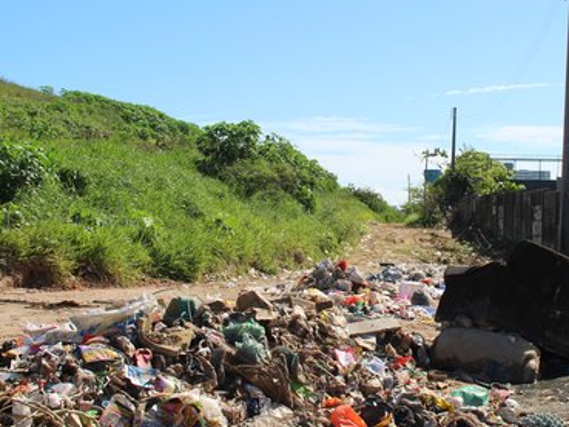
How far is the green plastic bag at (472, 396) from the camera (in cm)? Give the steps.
Endpoints: (450, 392), (489, 398)
Real span ≈ 33.7 cm
Span in the image = √((489 − 450)² + (398 − 392)²) = 39 px
Focal length ≈ 840 px
Distance = focal length × real span / span in the image = 840 × 33.7 / 39 = 725.8 cm
